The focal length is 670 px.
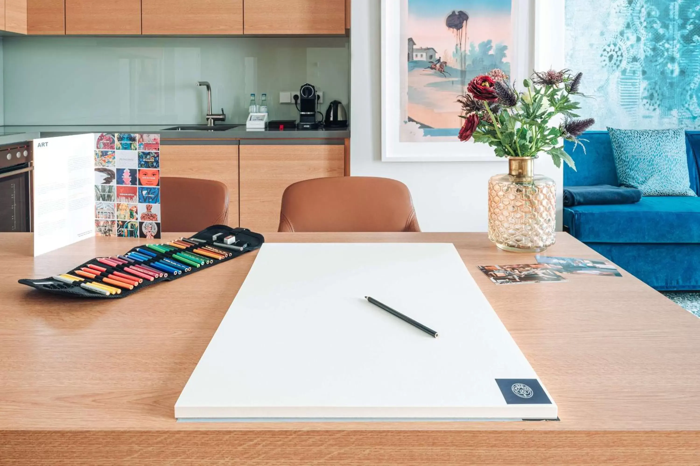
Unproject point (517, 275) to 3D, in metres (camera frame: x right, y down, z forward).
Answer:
(0.32, 0.08, 1.27)

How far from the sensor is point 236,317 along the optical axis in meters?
0.98

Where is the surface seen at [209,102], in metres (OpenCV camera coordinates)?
(-0.96, -0.89, 4.55)

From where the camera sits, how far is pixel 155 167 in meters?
1.56

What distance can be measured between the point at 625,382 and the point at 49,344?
0.74 meters

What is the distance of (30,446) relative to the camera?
0.66 meters

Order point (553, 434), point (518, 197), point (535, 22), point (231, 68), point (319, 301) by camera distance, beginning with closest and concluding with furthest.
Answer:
1. point (553, 434)
2. point (319, 301)
3. point (518, 197)
4. point (535, 22)
5. point (231, 68)

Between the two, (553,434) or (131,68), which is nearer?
(553,434)

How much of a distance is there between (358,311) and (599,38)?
4359 mm

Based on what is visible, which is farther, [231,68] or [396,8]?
[231,68]

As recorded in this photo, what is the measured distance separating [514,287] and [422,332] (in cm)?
34

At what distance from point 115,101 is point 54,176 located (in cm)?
343

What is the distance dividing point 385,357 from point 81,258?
0.85 meters

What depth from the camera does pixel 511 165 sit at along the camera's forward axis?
1505mm

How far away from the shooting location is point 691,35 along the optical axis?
15.3 feet

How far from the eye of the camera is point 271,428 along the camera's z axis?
2.18ft

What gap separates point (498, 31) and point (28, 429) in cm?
345

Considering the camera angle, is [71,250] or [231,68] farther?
[231,68]

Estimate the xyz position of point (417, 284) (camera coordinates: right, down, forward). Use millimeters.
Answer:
(118, 90, 1168)

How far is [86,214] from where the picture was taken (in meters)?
1.60

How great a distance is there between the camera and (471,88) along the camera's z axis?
141 cm

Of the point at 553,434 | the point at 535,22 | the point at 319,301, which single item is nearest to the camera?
the point at 553,434

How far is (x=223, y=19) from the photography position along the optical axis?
413 centimetres
